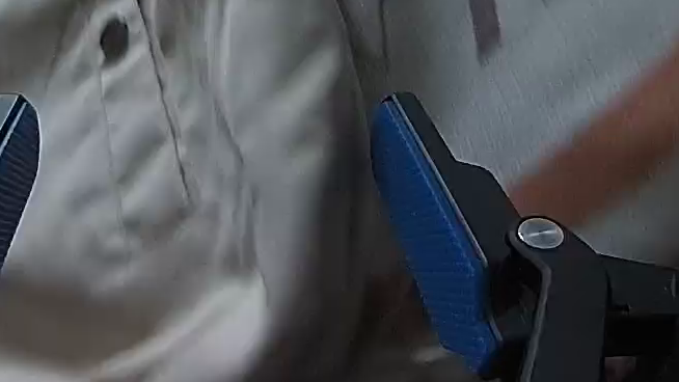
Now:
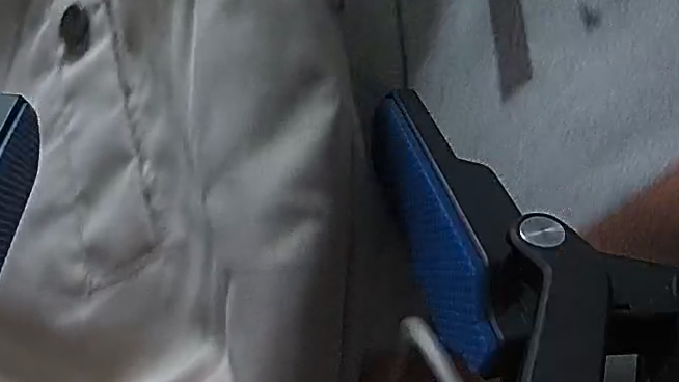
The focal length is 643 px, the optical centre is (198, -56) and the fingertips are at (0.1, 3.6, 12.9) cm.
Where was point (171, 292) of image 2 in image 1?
[204, 245]
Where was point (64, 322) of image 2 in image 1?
[103, 287]
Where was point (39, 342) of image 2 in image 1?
[76, 309]
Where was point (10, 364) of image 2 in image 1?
[48, 335]
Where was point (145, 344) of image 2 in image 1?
[181, 292]
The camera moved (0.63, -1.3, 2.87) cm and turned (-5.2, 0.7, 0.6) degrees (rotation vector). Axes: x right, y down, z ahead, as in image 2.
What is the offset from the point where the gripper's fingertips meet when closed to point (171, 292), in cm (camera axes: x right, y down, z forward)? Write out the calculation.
Same point in image 1: (204, 245)
Lens distortion: too large to triangulate
Depth by eye ≈ 12.3 cm
Right of the camera ≈ -0.6 cm
Down from the camera ≈ 7.4 cm
Offset = (right, down, depth) - fingertips = (-0.6, 7.4, 12.3) - (0.1, 3.6, 12.9) = (-0.7, 3.8, -0.6) cm
Between the fingers? no
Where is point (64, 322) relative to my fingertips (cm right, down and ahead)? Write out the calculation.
Same point in image 1: (103, 287)
Lens distortion: too large to triangulate
Depth by eye ≈ 14.1 cm
Right of the camera ≈ -3.4 cm
Down from the camera ≈ 9.7 cm
Offset = (right, down, depth) - fingertips = (-3.4, 9.7, 14.1) - (0.1, 3.6, 12.9) = (-3.5, 6.1, 1.2) cm
Between the fingers? no
